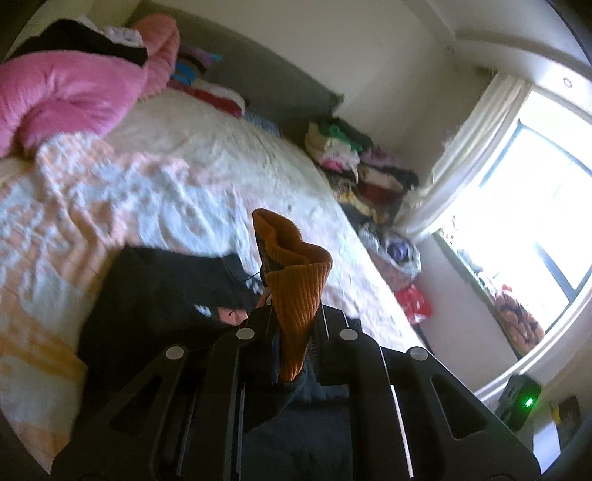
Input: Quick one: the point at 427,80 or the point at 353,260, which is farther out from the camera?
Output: point at 427,80
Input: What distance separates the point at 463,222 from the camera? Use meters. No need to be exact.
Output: 1.8
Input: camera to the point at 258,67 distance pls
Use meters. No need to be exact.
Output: 1.5
